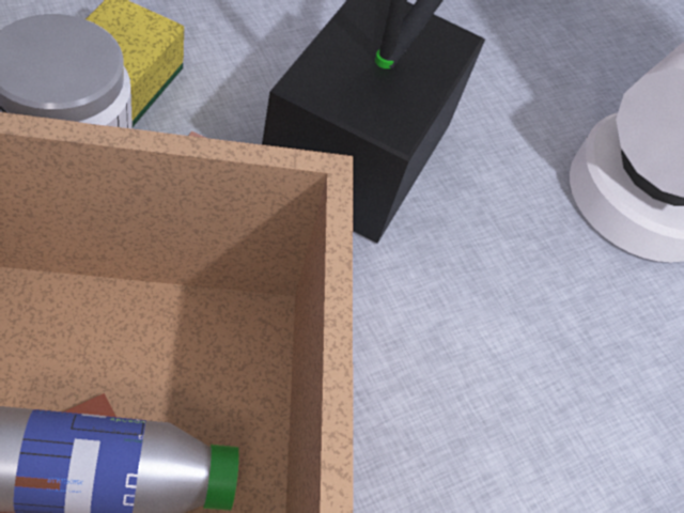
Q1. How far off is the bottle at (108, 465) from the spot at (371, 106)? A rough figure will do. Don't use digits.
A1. Twenty-four centimetres

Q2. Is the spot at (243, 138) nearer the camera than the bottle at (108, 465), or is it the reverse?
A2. The bottle at (108, 465)

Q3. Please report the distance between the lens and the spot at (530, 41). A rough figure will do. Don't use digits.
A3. Sixty-seven centimetres

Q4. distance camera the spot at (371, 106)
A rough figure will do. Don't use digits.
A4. Forty-eight centimetres

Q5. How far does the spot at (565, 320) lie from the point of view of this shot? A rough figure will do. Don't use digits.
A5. Fifty-two centimetres

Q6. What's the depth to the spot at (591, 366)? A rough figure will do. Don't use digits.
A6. Fifty-one centimetres

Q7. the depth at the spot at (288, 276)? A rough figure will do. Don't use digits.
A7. Forty-eight centimetres

